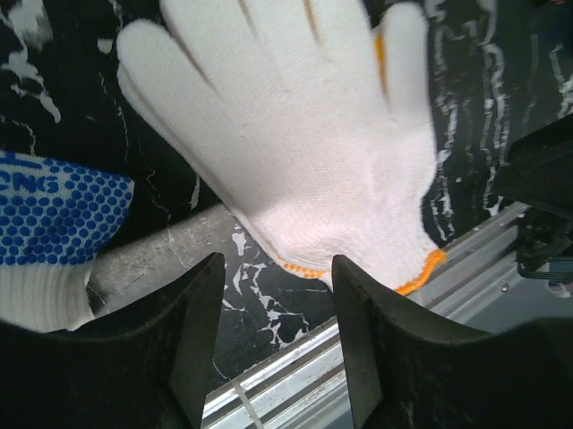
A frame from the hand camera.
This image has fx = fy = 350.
From the look of it, pixel [200, 399] is 10.6 centimetres from the camera.
Relative to the camera, pixel [66, 316] sits at a depth of 13.7 centimetres.
From the look of it, pixel [175, 130] is 15.0 centimetres from the camera.
Relative to the camera, pixel [376, 31] sits at a depth of 18.3 centimetres.
Pixel [72, 200] appears at a camera distance of 13.3 centimetres.
The range from the camera to pixel [273, 157] is 17.5 centimetres.
The z-distance from the camera to pixel [171, 360] is 7.8 centimetres.
